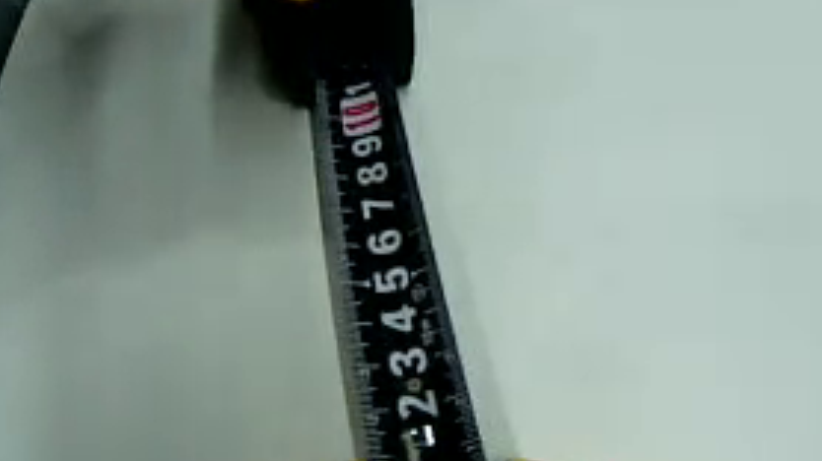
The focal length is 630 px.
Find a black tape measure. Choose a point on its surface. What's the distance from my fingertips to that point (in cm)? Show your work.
Where the fingertips would meet: at (461, 458), depth ≈ 12.5 cm
Black tape measure: at (403, 364), depth ≈ 12.8 cm
Ahead = object depth − fingertip depth = 12.8 − 12.5 = 0.3 cm
Right of the fingertips ≈ -1.2 cm
Down from the fingertips ≈ -2.1 cm
Total distance = √(ahead² + right² + down²) = √(0.3² + (-1.2)² + (-2.1)²) = 2.4 cm
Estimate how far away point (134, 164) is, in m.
0.18
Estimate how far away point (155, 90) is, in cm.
20.0
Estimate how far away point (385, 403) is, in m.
0.12
